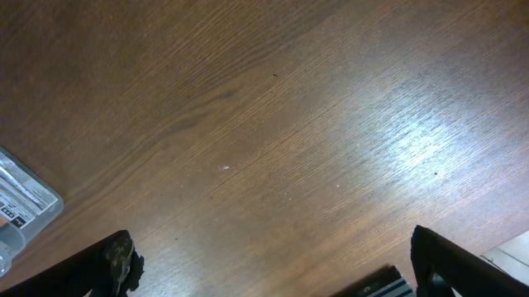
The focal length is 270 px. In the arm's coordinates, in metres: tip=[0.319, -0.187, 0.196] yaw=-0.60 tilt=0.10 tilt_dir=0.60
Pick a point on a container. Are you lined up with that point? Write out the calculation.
Container: at (31, 205)
Spot straight below the gripper: (256, 116)
Gap right in the picture: about -0.236 m
Gap up in the picture: about -0.087 m
Picture right, in the arm's axes = (cos(yaw), sin(yaw)) = (cos(-0.60), sin(-0.60)) = (0.825, -0.565)
Picture up, in the arm's axes = (-sin(yaw), cos(yaw)) = (0.565, 0.825)
Move = gap right * picture right + gap up * picture up = -0.236 * (0.825, -0.565) + (-0.087) * (0.565, 0.825) = (-0.244, 0.062) m
New position = tip + move = (0.319, -0.187) + (-0.244, 0.062) = (0.075, -0.125) m
Length of the move = sqrt((-0.244)^2 + 0.062^2) = 0.252 m
Lined up (within 0.02 m)? 0.252 >= 0.02, so no
